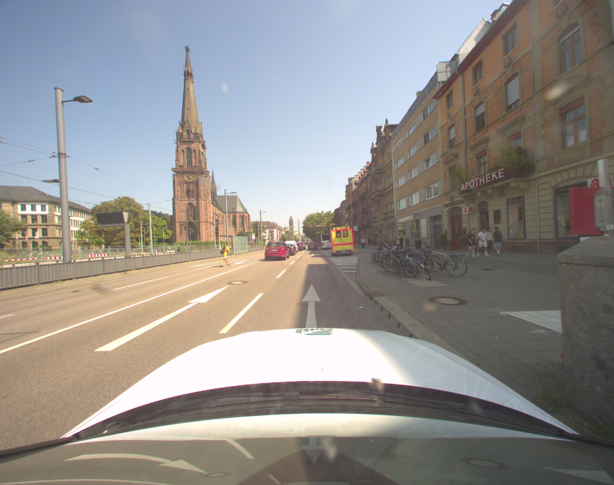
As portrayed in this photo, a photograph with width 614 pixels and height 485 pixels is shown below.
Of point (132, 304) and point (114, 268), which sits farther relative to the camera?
point (114, 268)

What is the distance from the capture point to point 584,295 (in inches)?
66.9

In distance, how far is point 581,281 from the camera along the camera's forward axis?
1.73 m

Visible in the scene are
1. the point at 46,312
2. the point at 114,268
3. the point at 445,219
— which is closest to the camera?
the point at 46,312

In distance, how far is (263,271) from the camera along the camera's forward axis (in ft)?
40.0

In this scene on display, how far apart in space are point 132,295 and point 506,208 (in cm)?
2097

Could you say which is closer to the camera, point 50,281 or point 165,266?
point 50,281

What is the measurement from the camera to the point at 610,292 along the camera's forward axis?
156 centimetres

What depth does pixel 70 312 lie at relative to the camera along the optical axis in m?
5.56

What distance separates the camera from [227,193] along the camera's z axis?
30.7 metres

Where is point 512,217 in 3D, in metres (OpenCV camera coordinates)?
(13.38, -1.54, 15.32)

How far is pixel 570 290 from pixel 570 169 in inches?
598

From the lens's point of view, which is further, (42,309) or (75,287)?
(75,287)

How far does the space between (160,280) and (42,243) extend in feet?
362

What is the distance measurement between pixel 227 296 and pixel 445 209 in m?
22.4

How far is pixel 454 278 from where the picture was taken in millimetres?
7869

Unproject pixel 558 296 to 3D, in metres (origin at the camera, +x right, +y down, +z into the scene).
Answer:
(2.04, 0.45, 1.89)

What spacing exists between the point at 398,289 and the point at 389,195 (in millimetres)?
34896

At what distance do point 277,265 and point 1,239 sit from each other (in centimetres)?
8676

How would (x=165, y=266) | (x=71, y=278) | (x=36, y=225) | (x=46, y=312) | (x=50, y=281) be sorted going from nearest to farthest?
(x=46, y=312), (x=50, y=281), (x=71, y=278), (x=165, y=266), (x=36, y=225)

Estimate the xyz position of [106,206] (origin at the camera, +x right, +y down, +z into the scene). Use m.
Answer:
(-63.20, -10.45, 70.74)

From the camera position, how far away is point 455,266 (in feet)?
26.7

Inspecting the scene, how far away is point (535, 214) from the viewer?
1353cm
